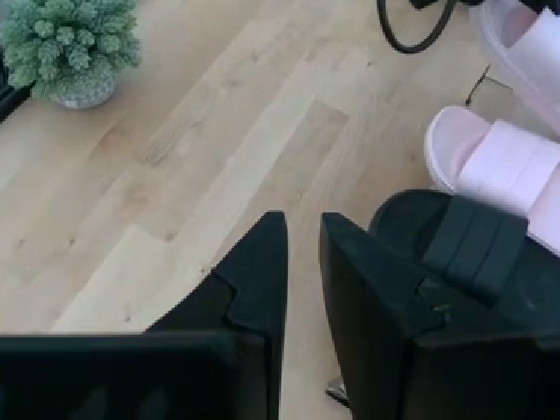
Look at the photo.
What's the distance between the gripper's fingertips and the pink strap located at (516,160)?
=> It measures 43.5 cm.
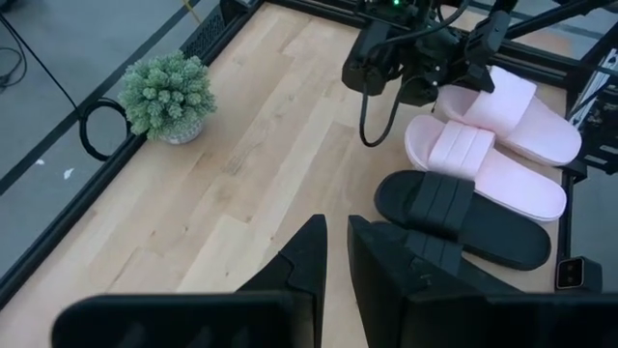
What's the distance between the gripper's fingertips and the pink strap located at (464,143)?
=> It measures 43.2 cm.
